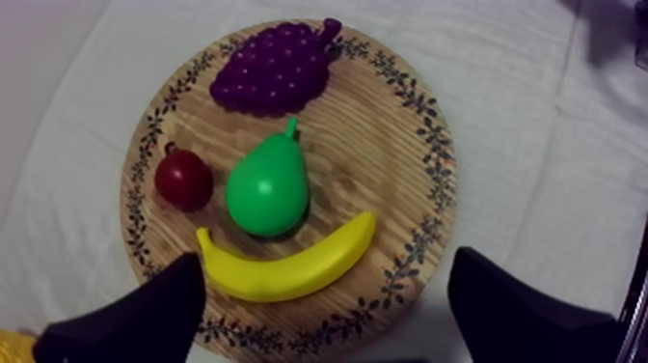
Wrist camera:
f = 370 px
<question>Depth to the pear at [268, 186], please.</question>
<answer>around 274mm</answer>
<question>Is the wooden board at [395, 145] at less than 200mm from the camera?</question>
<answer>no</answer>
<question>Distance from camera to the spot at [334, 187] minus distance to the banana at [288, 267]: what is it?</question>
<answer>around 46mm</answer>
<question>Compute the depth of the spot at [434, 268] in camera coordinates.</question>
<answer>around 285mm</answer>
<question>Which one is farther, camera-wise: the spot at [27, 80] or the spot at [234, 91]?</question>
<answer>the spot at [27, 80]</answer>
<question>What's the distance from my viewpoint to the spot at [182, 184]?</question>
<answer>around 308mm</answer>
